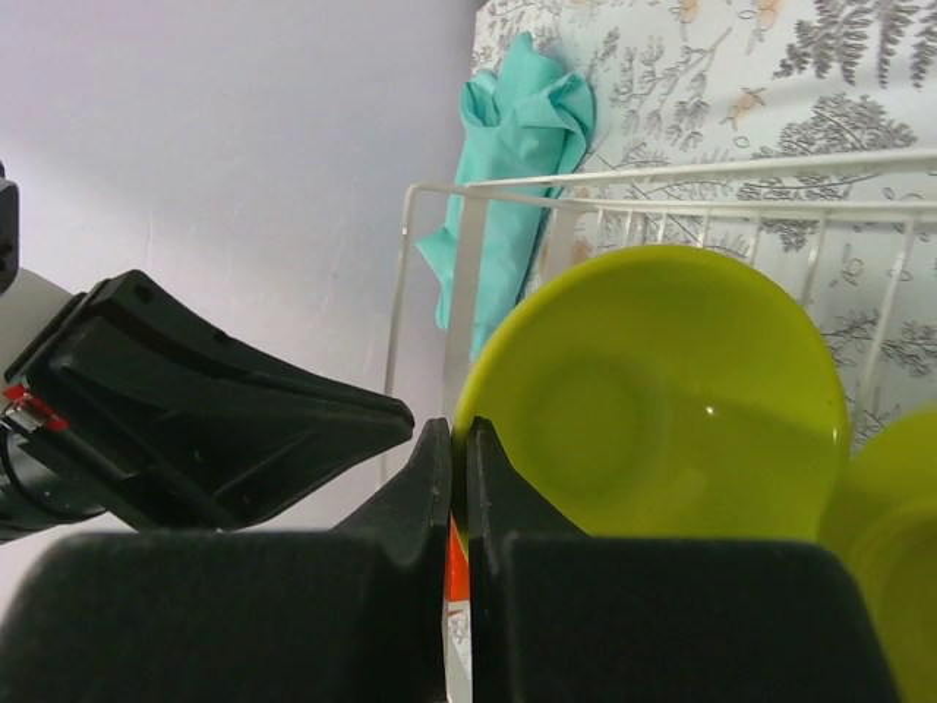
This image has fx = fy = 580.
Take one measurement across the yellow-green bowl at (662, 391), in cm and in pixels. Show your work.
True span ≈ 10.0 cm
Edges: (465, 388), (843, 394)
Apparent span = √((843 - 465)² + (394 - 388)²) = 378 px
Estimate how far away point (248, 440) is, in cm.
21.8
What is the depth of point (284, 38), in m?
0.599
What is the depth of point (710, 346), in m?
0.166
